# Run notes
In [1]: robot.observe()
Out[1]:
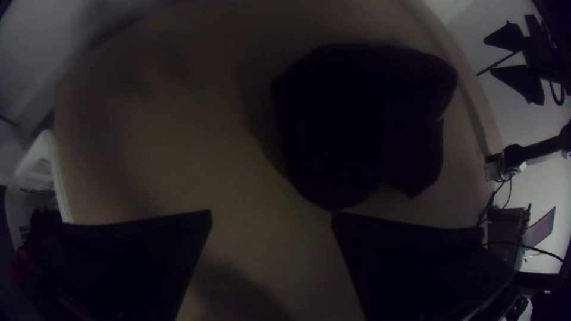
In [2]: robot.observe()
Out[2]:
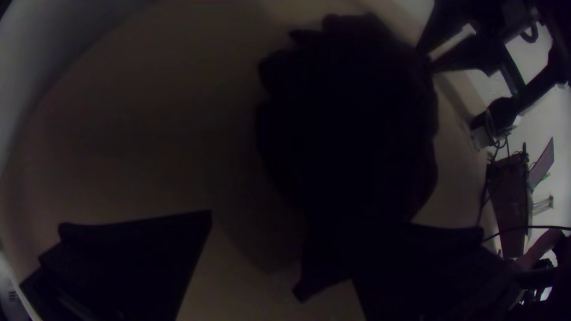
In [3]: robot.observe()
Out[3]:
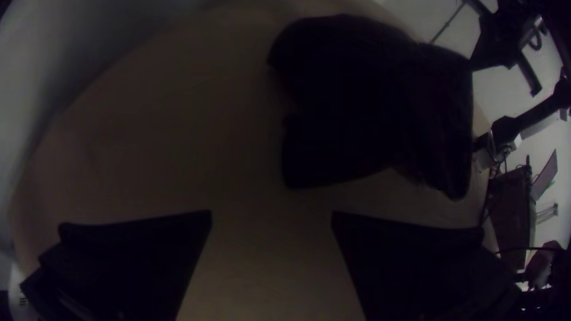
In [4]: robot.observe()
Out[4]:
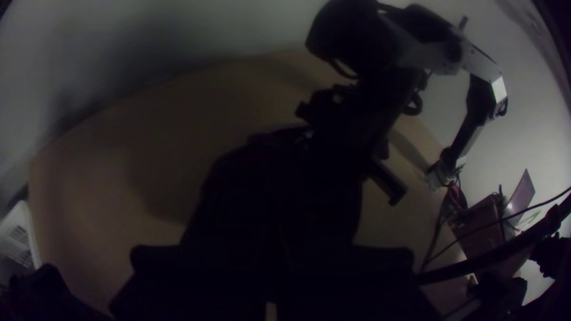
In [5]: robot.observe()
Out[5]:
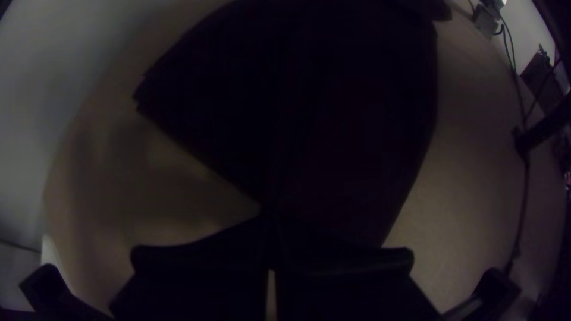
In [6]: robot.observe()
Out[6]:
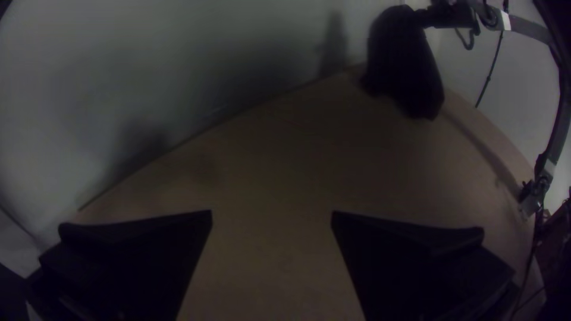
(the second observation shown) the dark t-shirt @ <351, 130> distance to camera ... 218 mm
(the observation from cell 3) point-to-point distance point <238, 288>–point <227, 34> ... 390 mm
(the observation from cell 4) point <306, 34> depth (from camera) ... 832 mm
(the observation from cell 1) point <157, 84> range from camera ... 267 mm
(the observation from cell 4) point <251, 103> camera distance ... 487 mm
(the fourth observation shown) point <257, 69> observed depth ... 582 mm
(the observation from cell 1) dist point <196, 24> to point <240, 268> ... 407 mm
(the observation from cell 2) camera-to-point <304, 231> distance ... 191 mm
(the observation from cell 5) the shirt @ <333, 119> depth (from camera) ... 163 mm
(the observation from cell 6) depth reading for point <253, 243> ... 268 mm
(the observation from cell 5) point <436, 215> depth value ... 136 mm
